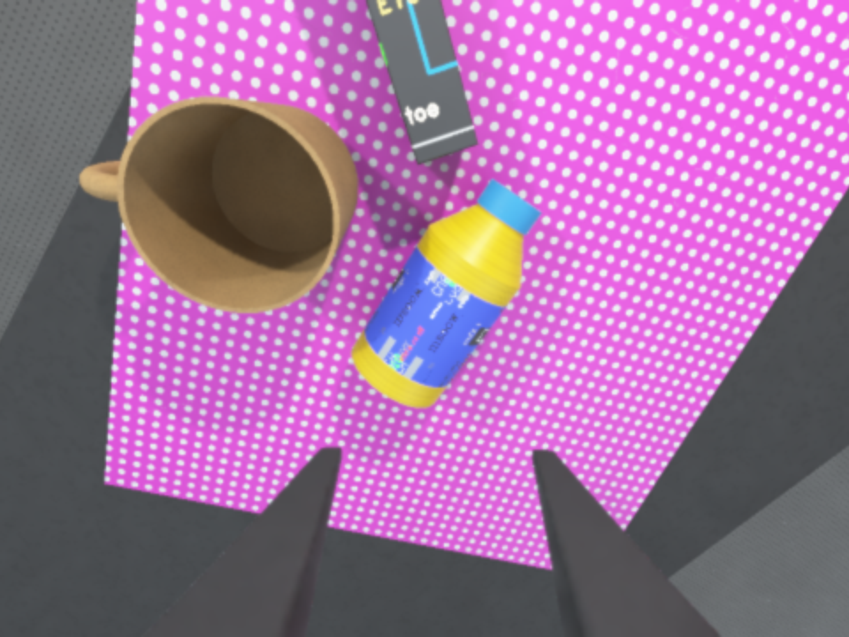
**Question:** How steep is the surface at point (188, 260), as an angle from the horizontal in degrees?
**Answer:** 89 deg

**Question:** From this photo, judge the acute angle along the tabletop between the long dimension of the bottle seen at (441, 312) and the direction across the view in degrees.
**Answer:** 58 deg

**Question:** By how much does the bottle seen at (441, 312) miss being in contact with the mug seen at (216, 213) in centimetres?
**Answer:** 3.4 centimeters

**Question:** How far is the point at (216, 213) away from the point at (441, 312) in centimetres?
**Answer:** 13.0 centimeters

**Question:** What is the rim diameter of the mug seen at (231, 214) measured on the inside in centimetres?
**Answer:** 7.5 centimeters

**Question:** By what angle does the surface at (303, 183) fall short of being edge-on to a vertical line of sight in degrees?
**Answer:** 90 deg

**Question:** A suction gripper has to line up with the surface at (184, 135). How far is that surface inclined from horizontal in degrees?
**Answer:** 89 deg

